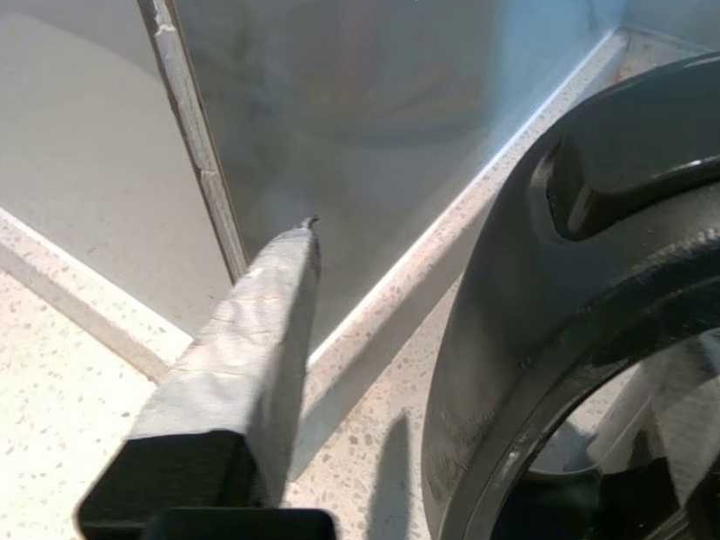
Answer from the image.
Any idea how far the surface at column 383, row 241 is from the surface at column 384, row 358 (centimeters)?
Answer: 6.3
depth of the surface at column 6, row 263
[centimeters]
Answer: 33.3
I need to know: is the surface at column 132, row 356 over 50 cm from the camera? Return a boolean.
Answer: false
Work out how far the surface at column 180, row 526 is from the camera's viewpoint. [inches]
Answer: 2.8
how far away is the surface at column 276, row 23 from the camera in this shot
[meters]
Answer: 0.145
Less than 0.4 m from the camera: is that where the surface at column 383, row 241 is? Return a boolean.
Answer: true
